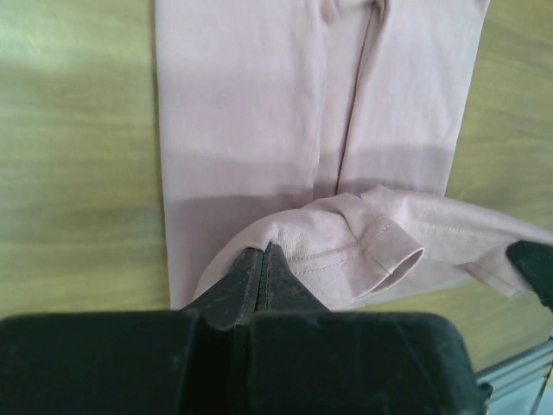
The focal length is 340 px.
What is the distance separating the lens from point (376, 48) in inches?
8.65

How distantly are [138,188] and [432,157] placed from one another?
230 millimetres

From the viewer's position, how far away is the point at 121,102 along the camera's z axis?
0.166m

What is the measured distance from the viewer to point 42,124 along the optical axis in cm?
15.3

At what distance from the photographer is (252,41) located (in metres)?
0.182

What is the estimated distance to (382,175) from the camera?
0.842ft

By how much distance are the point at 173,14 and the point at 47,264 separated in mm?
140

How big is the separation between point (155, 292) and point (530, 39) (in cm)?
37.9

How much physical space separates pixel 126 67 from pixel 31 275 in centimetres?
11.5

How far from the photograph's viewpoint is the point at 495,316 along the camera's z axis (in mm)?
449

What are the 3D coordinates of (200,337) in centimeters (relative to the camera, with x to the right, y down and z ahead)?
(-1.0, 1.5, 4.1)

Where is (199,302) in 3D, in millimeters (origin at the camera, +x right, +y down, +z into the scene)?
(-20, 22, 83)

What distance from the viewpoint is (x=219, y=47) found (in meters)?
0.176

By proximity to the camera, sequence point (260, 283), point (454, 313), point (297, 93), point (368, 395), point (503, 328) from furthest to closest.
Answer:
point (503, 328), point (454, 313), point (297, 93), point (260, 283), point (368, 395)

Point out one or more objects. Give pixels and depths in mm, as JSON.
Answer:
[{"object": "shirt", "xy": [258, 105], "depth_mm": 195}]

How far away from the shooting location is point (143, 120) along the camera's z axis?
173mm

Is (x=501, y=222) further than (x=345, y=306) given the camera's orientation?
Yes

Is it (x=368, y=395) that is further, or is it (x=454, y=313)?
(x=454, y=313)
